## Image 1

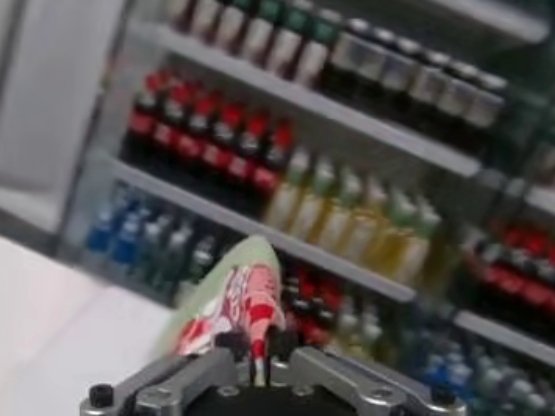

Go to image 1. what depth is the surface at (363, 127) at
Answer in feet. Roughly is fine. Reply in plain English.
About 4 ft from the camera.

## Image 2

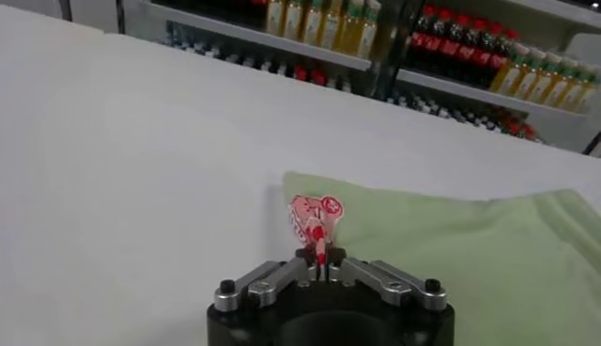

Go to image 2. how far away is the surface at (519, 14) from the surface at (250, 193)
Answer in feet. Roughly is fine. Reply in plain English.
Around 6 ft.

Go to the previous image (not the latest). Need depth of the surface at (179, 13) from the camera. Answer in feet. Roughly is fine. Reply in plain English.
It's roughly 4 ft from the lens.

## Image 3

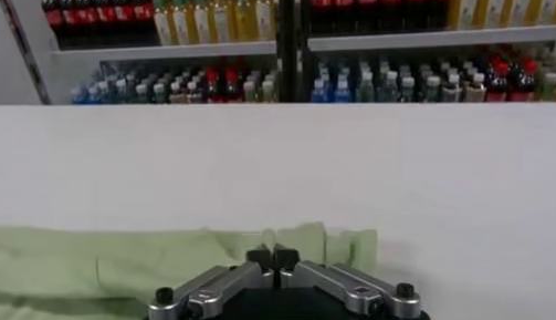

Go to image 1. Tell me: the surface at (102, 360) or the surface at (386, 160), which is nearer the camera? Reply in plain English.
The surface at (102, 360) is closest.

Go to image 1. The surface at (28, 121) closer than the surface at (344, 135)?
No

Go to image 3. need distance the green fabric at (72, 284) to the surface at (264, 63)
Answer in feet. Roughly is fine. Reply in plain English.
Estimated: 4 ft.

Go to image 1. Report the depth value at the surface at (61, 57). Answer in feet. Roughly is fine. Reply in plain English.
Its depth is about 6 ft.

